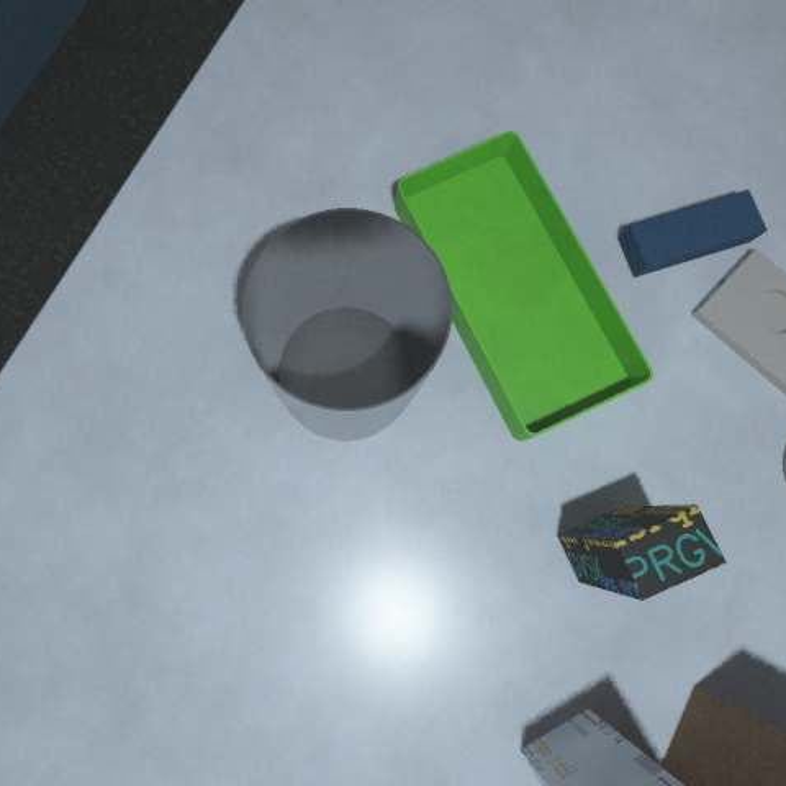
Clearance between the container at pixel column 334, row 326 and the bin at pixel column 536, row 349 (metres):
0.031 metres
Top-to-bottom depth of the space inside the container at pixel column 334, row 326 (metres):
0.129 metres
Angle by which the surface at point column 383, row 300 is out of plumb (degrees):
2 degrees
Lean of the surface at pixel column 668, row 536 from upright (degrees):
90 degrees
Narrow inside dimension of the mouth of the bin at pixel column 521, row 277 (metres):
0.077 metres
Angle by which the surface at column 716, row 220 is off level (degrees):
0 degrees
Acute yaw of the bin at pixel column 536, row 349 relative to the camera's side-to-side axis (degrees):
64 degrees
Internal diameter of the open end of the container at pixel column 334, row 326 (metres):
0.084 metres
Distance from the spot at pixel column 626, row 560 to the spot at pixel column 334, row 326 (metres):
0.202 metres
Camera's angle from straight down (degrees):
11 degrees
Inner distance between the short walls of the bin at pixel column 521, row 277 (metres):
0.166 metres
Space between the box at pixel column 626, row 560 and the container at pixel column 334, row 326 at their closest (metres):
0.111 metres
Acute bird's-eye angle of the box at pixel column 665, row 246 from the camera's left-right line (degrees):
18 degrees
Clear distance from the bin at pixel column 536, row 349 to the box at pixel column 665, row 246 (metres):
0.032 metres
